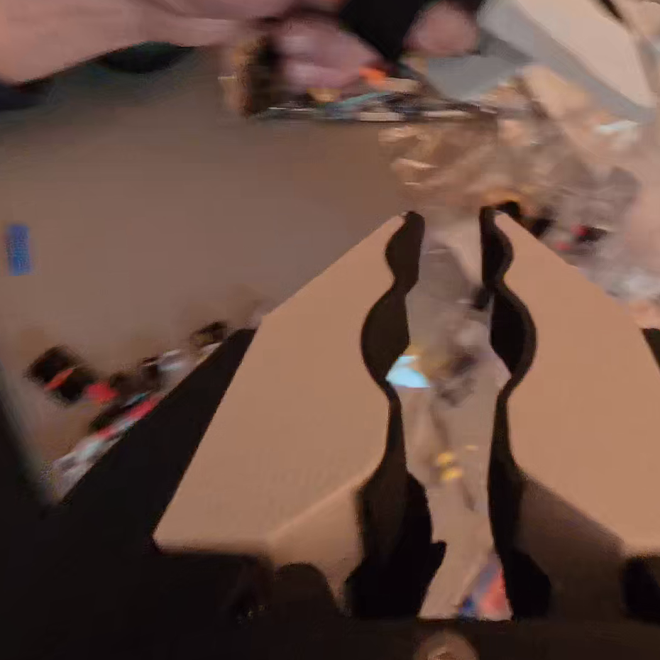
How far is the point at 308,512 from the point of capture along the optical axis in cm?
7.0

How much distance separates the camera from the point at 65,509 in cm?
7.7

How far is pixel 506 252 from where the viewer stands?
0.109 meters

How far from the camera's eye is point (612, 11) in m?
0.146

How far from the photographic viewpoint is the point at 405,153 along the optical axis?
32.7cm

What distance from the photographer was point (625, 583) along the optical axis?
59 mm

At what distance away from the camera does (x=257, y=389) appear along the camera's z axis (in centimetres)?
8.8

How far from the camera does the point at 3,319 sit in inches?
11.34
